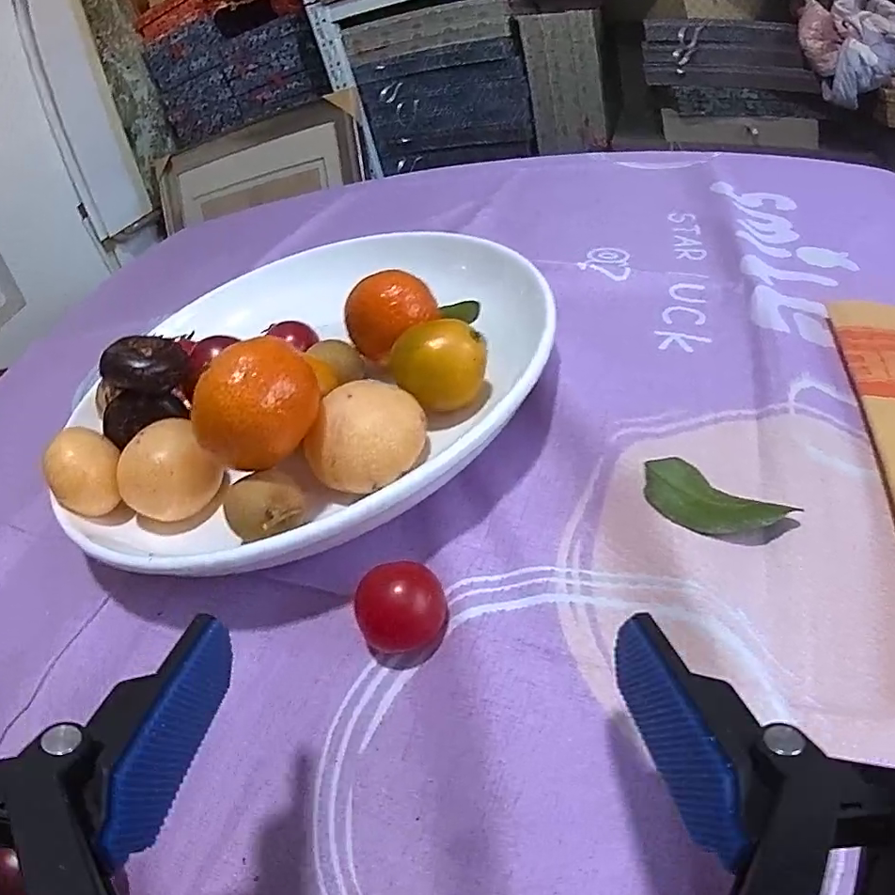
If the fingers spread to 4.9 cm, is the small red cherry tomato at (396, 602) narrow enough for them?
Yes

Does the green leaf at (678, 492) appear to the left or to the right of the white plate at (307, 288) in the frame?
Right

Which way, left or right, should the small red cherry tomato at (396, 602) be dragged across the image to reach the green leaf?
Right

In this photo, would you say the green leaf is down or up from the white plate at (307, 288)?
Down

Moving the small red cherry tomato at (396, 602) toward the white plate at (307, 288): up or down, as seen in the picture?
Up

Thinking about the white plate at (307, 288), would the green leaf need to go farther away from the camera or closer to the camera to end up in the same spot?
Farther

